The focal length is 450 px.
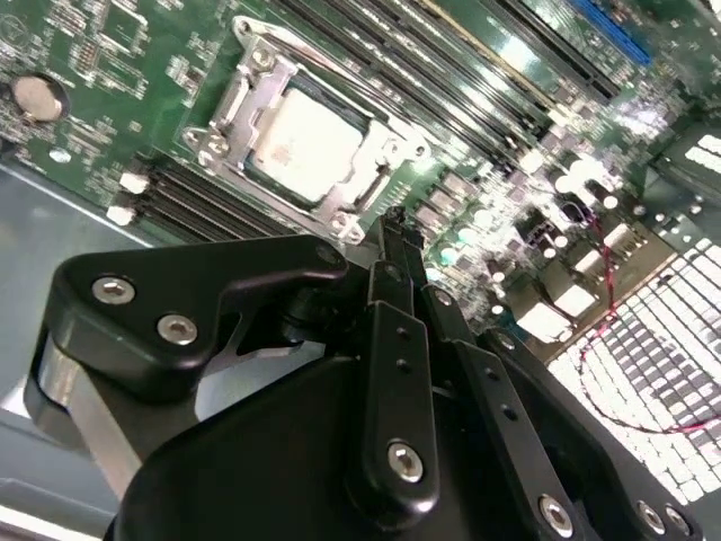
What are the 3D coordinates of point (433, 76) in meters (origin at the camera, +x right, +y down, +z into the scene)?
(0.032, -0.084, 0.195)

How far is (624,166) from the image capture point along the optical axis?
215 mm

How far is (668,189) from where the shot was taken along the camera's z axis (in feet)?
0.70

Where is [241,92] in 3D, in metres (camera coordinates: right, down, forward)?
(-0.052, -0.078, 0.197)

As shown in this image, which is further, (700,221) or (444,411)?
(700,221)

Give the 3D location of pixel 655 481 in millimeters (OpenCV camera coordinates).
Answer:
(58, 42, 87)

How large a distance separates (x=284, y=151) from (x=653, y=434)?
19.4cm

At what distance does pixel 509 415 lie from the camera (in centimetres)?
8.5

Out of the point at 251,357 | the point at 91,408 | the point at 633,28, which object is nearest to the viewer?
the point at 91,408

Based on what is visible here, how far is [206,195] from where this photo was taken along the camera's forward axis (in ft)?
0.75

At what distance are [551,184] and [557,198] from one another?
0.01 m

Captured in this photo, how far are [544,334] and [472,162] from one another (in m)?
0.10

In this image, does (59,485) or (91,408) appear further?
(59,485)

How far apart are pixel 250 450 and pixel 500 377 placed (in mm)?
55

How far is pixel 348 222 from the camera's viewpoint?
231 mm

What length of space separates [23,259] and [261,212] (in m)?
0.11

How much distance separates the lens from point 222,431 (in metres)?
0.06

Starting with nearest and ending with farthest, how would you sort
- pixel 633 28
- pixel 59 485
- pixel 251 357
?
1. pixel 251 357
2. pixel 59 485
3. pixel 633 28

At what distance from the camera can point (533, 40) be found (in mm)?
185

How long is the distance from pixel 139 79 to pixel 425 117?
0.13 metres

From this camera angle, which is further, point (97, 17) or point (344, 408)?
point (97, 17)

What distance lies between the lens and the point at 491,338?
0.12 m

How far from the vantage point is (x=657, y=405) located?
17.6 centimetres
